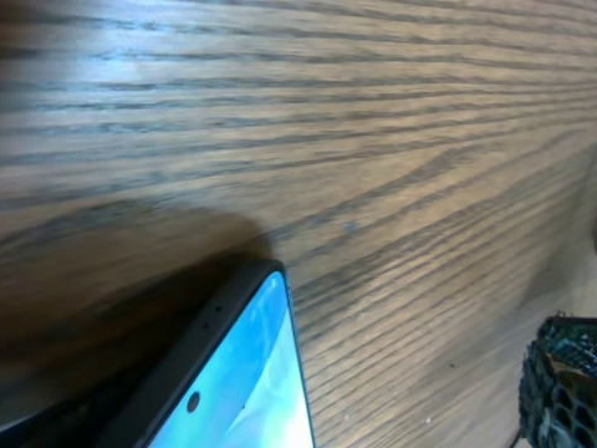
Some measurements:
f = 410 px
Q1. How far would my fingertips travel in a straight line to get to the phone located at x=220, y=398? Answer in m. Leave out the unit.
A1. 0.030

